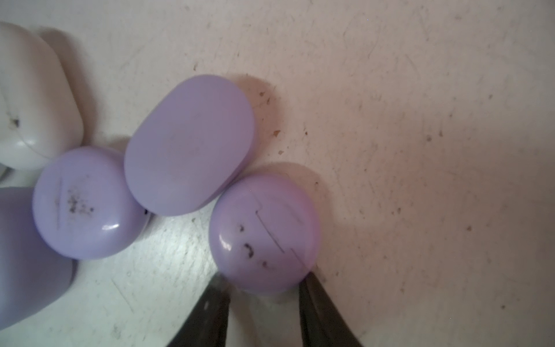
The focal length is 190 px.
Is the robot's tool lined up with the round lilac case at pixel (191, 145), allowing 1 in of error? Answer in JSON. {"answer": false}
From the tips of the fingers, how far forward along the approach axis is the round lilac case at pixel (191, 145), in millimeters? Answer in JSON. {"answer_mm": 14}
